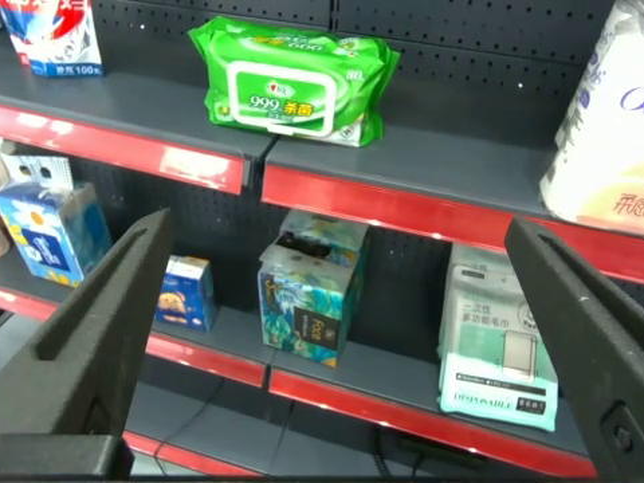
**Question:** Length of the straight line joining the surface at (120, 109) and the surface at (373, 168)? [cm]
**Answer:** 30.5 centimeters.

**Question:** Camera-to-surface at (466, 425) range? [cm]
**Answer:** 66.4 centimeters.

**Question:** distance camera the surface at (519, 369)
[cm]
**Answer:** 67.7 centimeters.

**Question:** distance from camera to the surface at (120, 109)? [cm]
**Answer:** 50.8 centimeters.

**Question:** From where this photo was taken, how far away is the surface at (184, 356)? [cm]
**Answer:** 71.4 centimeters.

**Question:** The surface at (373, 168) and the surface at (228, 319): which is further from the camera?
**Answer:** The surface at (228, 319).

